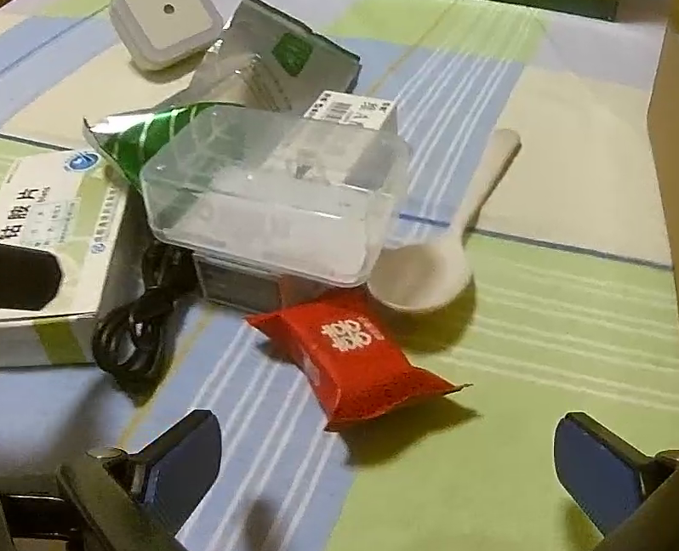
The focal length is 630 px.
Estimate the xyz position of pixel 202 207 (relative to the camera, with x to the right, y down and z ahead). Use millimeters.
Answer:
(-48, -24, 219)

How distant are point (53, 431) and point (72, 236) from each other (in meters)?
0.080

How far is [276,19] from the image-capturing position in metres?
0.351

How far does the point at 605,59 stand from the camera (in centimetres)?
39.2

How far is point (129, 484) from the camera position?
9.4 centimetres

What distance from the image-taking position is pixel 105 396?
210 mm

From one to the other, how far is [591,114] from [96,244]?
0.272 meters

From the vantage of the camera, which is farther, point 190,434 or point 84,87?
point 84,87

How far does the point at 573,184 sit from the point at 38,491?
0.271 metres

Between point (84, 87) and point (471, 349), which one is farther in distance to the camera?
point (84, 87)

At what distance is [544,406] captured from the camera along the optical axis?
20.2cm

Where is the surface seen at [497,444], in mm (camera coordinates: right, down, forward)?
(50, 54, 193)

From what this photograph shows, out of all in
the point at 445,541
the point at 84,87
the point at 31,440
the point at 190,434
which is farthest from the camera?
the point at 84,87

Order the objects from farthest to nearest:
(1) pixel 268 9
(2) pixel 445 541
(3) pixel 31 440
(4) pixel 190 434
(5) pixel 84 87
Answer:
(5) pixel 84 87, (1) pixel 268 9, (3) pixel 31 440, (2) pixel 445 541, (4) pixel 190 434

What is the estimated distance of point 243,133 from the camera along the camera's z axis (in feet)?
0.759

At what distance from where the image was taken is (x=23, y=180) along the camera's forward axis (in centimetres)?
27.2

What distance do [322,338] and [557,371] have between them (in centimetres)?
8.4

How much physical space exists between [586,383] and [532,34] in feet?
0.994

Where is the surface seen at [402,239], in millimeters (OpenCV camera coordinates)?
(27, -15, 268)

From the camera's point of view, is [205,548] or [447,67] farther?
[447,67]

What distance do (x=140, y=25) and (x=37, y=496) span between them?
35.4 cm

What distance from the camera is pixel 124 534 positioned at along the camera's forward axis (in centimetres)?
7.2

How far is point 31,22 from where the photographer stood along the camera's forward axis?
0.490 m
